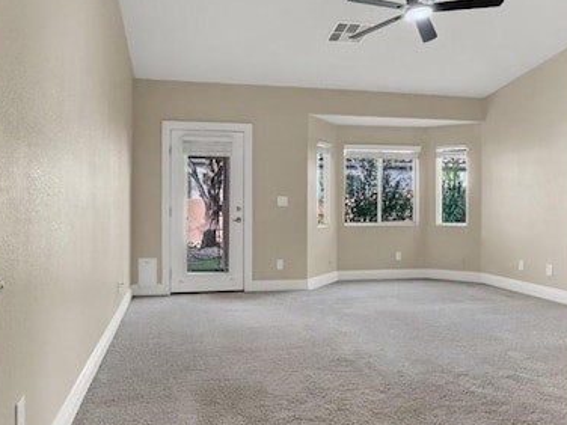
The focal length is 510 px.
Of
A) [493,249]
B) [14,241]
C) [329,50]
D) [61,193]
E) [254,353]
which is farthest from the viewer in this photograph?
[493,249]

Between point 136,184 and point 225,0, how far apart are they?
246cm

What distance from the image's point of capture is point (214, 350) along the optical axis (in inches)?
150

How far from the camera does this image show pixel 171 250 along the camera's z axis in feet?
20.3

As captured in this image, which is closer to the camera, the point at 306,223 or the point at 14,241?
the point at 14,241

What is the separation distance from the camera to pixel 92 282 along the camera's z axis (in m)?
3.23

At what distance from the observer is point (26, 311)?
176 centimetres

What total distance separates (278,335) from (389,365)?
1106 mm

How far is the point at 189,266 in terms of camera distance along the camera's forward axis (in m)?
6.29

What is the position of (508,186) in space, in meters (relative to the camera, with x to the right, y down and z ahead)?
(3.05, -0.36, 6.96)

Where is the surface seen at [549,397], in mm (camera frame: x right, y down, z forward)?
(1497, 1040, 2923)

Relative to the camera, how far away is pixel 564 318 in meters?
5.03

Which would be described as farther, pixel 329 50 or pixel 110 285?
pixel 329 50

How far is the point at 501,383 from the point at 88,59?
3201 mm

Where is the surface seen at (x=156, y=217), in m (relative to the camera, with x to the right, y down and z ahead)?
(-1.55, 0.06, 6.12)

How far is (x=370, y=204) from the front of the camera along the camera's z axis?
25.7 ft

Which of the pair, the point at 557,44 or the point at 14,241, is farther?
the point at 557,44

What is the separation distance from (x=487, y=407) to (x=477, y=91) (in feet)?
17.8

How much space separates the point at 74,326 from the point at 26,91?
1362 millimetres

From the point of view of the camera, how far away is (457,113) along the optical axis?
24.0ft

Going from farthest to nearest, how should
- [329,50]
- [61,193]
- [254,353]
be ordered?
[329,50] → [254,353] → [61,193]

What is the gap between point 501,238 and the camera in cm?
705

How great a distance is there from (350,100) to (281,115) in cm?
101
